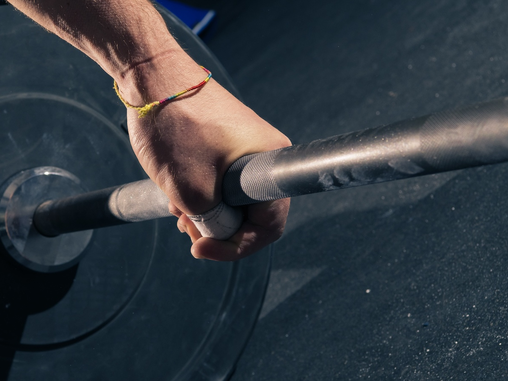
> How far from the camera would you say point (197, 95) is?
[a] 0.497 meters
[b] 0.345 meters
a
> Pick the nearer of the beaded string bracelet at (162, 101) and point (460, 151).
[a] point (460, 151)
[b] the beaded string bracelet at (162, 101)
a
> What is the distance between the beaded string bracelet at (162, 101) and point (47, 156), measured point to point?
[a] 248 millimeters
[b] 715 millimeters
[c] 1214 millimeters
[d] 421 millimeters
a
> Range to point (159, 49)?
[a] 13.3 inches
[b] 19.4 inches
b
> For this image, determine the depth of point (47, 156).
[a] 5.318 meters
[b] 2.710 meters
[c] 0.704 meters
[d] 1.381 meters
c
